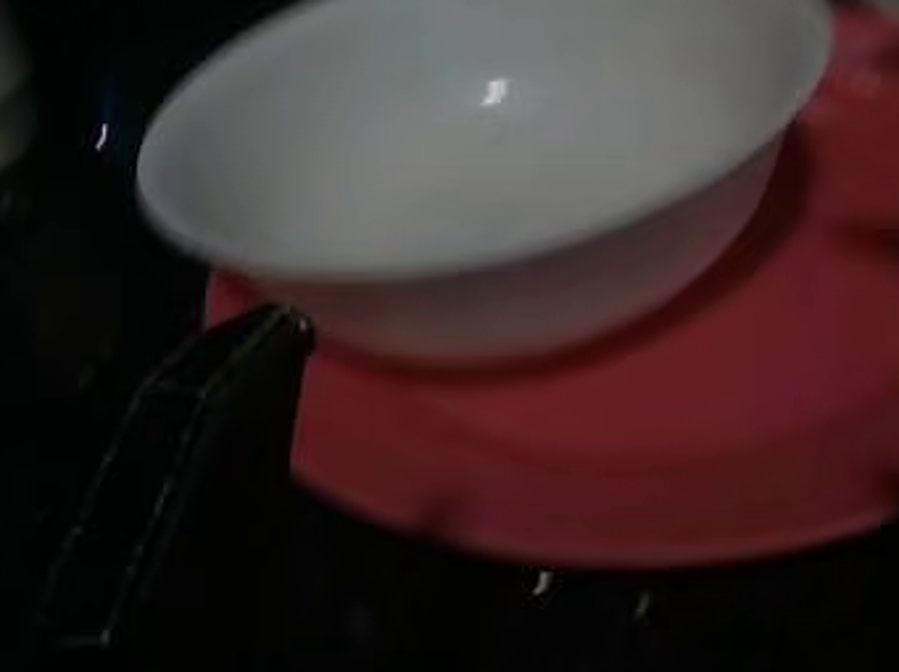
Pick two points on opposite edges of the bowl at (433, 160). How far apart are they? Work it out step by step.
True size ≈ 13.6 cm
Endpoints: (143, 209), (809, 99)
Apparent size = √((809 - 143)² + (209 - 99)²) = 675 px
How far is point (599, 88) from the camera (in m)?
0.281
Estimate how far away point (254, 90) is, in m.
0.272
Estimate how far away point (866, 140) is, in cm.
28.7
